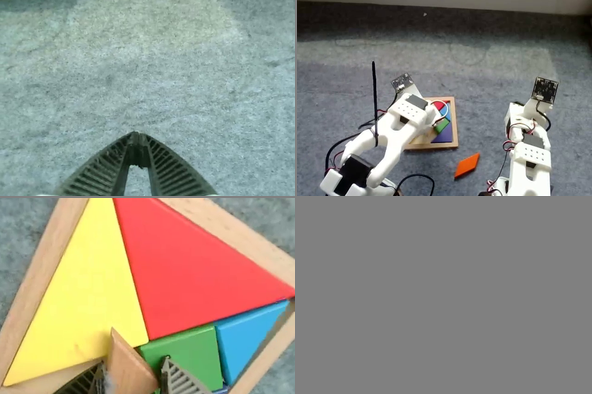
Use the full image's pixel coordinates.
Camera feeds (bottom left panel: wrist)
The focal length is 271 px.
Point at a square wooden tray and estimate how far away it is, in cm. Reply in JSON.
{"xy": [38, 283], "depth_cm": 10.7}
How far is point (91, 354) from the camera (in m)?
0.119
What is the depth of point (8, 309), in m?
0.119
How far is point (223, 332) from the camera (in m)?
0.122
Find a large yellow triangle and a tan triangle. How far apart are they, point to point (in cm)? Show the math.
Large yellow triangle: pixel (88, 307), depth ≈ 11.2 cm
Tan triangle: pixel (125, 363), depth ≈ 11.5 cm
Difference across the image ≈ 2.8 cm
Depth difference = 11.5 - 11.2 = 0.3 cm
Distance = sqrt(difference across the image^2 + depth difference^2) = sqrt(2.8^2 + 0.3^2) = 2.8 cm
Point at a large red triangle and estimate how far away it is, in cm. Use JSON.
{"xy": [194, 270], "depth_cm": 11.0}
